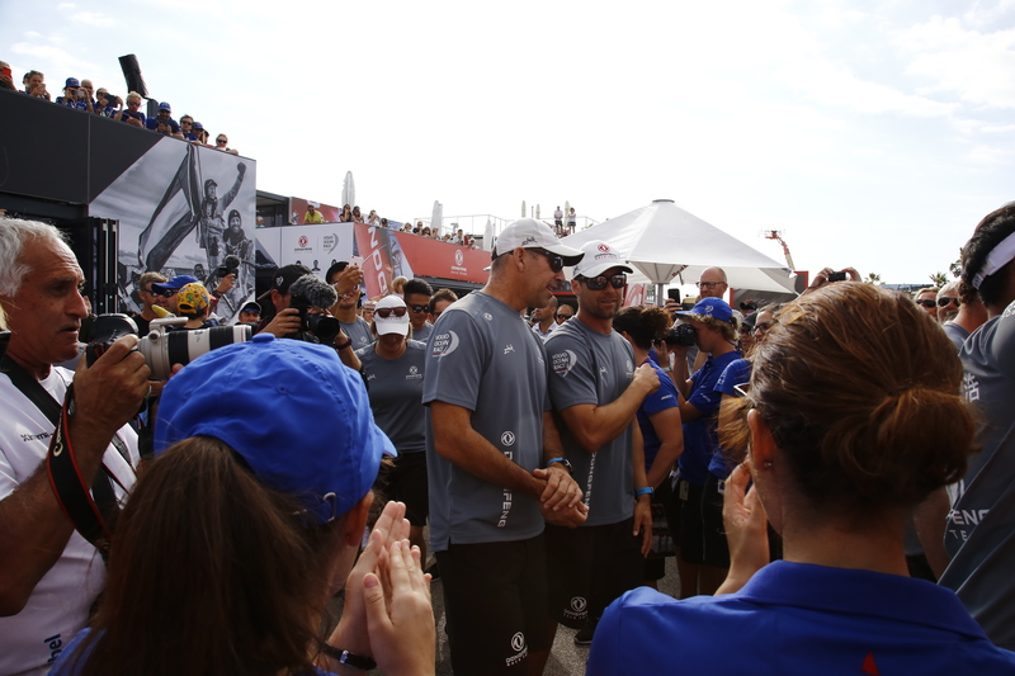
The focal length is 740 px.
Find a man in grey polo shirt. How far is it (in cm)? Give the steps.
Pixel: (495, 459)
Endpoints: (491, 672), (506, 227)
Size in pixels = √((506 - 491)² + (672 - 227)²) = 445 px
True size ≈ 107.3 cm
Distance = focal length · true size / size in pixels = 740 · 107.3 / 445 = 178.4 cm
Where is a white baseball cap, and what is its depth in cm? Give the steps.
Pixel: (534, 240)
Endpoints: (500, 234), (584, 254)
Size in pixels = √((584 - 500)² + (254 - 234)²) = 86 px
True size ≈ 23.0 cm
Distance = focal length · true size / size in pixels = 740 · 23.0 / 86 = 197.9 cm
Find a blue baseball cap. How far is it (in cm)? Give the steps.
Pixel: (282, 420)
Endpoints: (178, 374), (378, 463)
Size in pixels = √((378 - 178)² + (463 - 374)²) = 219 px
True size ≈ 24.9 cm
Distance = focal length · true size / size in pixels = 740 · 24.9 / 219 = 84.1 cm
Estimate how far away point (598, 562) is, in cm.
210.8
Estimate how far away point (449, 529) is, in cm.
175.9
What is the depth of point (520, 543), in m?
1.796
